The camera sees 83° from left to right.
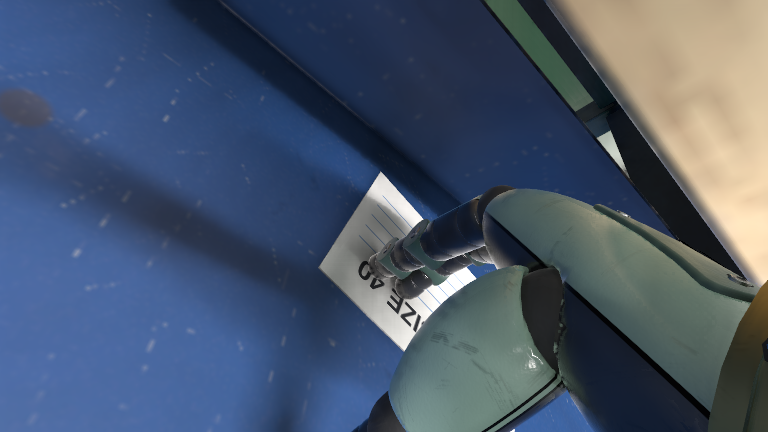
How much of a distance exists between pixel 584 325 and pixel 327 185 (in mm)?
145

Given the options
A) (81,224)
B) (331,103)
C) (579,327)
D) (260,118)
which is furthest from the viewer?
(331,103)

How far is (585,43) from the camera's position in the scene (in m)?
0.087

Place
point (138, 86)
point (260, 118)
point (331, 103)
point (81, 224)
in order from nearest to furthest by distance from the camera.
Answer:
point (81, 224) → point (138, 86) → point (260, 118) → point (331, 103)

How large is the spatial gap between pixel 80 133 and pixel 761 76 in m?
0.169

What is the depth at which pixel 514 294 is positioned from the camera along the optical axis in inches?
2.98

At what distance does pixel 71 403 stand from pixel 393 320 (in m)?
0.113

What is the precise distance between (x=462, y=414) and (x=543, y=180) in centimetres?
20.8

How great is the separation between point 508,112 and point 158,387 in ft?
0.637

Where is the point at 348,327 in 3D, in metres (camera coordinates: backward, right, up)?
(-0.168, -0.014, -0.043)

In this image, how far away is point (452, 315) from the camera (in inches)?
3.17

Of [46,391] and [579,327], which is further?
[46,391]

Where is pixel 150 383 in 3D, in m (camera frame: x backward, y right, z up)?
(-0.112, -0.060, -0.043)

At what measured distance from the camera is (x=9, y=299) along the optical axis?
0.327 feet

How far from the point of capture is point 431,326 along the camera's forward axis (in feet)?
0.274

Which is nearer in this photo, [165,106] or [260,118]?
[165,106]

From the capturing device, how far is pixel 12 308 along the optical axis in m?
0.099

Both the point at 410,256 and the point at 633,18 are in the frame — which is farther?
the point at 410,256

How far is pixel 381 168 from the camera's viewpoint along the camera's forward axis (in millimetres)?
232

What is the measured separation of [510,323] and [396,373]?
0.028 m

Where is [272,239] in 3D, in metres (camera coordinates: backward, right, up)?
(-0.160, -0.041, -0.009)

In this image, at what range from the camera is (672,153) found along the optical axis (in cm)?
10.4

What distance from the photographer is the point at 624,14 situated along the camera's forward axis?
0.082 m
